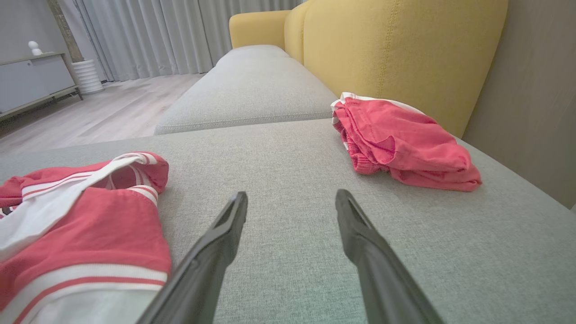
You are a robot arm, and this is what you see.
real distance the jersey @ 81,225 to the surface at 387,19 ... 61 centimetres
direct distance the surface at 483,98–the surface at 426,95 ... 17 centimetres
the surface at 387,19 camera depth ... 47 centimetres
